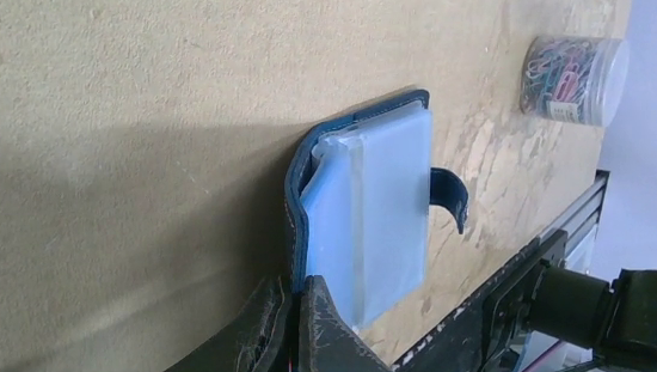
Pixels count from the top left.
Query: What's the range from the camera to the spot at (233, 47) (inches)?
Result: 6.1 inches
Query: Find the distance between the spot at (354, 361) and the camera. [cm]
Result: 8.3 centimetres
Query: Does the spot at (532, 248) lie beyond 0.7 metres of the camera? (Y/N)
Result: N
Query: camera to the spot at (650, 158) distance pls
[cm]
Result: 64.1 centimetres
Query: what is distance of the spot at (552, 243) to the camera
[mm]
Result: 515 millimetres
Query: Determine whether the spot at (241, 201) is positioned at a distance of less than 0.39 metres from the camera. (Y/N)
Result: Y
